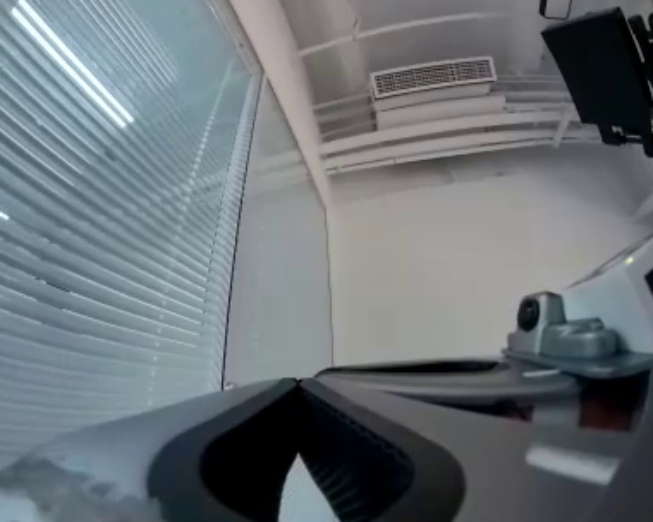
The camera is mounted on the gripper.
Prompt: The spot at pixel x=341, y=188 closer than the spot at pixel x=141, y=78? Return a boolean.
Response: False

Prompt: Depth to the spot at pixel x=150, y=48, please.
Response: 0.345 meters.

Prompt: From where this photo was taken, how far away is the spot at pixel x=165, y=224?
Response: 0.391 meters.

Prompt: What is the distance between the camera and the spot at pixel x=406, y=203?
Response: 2.216 meters.

